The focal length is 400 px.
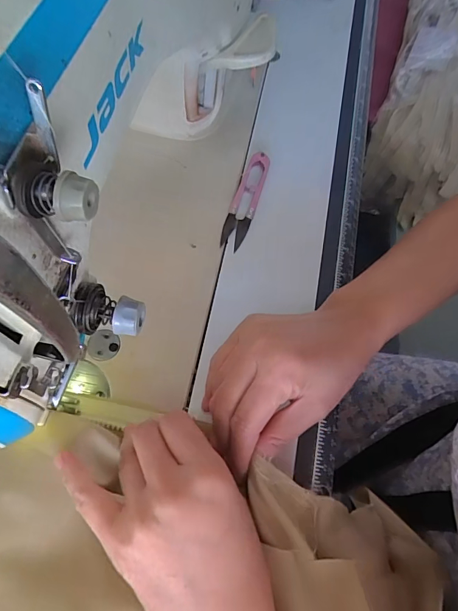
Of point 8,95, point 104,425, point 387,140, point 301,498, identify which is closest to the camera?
point 8,95

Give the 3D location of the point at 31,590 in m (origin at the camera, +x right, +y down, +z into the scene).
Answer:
(-0.099, 0.143, 0.201)

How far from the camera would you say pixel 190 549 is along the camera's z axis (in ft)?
0.604

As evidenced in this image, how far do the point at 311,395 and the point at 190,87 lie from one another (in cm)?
25.7

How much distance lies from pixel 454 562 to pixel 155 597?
0.266 m

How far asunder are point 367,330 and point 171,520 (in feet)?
0.548

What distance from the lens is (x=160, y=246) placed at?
0.334 meters

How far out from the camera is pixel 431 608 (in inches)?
11.06

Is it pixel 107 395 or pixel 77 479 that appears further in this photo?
pixel 107 395

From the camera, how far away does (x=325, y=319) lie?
268mm

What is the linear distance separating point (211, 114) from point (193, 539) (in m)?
0.337

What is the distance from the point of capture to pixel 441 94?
0.627 meters

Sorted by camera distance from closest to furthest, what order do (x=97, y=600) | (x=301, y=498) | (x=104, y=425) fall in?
(x=97, y=600) < (x=301, y=498) < (x=104, y=425)

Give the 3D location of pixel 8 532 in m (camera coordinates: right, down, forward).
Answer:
(-0.117, 0.120, 0.212)

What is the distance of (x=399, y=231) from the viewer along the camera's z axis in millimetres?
674

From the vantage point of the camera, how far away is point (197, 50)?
28.8 cm

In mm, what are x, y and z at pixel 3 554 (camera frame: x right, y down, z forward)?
(-116, 128, 206)

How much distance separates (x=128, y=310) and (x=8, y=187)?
0.254 feet

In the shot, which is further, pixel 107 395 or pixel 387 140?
pixel 387 140

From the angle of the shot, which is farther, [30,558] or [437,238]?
[437,238]

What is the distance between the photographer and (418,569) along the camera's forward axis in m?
0.306

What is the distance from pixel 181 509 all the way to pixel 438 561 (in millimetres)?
240

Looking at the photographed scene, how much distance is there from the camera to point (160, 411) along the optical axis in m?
0.288
